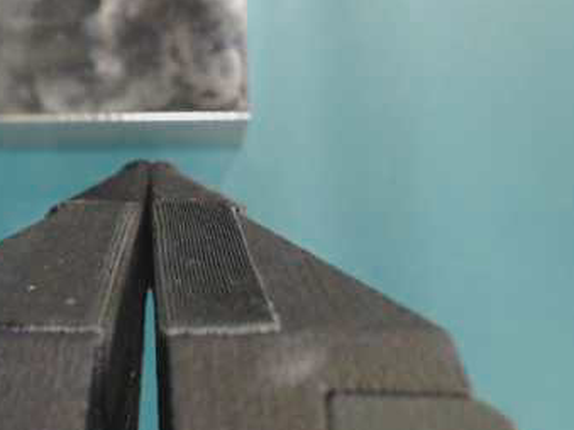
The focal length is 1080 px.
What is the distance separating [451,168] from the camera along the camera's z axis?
325 millimetres

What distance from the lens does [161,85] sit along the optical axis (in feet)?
0.98

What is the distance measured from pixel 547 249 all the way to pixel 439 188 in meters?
0.04

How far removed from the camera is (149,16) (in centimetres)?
30.4

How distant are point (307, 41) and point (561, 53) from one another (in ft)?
0.26

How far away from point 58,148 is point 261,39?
0.233 feet

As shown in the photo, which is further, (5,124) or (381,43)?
(381,43)

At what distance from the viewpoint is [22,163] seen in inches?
12.13

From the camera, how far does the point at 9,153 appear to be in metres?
0.31

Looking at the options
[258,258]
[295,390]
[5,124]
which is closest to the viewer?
[295,390]

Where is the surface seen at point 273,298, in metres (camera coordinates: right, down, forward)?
(-0.001, 0.008, 0.099)

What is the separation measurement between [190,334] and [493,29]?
0.883 feet

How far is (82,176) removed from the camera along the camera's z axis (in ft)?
1.01

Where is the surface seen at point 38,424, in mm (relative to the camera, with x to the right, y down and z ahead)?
(-18, 15, 79)

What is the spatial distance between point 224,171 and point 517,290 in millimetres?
90

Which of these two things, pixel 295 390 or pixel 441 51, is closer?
pixel 295 390

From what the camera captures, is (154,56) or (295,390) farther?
(154,56)

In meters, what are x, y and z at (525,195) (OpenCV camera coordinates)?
(0.070, -0.006, 0.325)

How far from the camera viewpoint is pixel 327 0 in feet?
1.10

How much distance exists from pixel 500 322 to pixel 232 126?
0.09m

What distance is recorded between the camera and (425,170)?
323 mm

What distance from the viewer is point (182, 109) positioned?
0.974ft

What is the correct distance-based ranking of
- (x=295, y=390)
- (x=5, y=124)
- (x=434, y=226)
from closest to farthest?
(x=295, y=390), (x=5, y=124), (x=434, y=226)
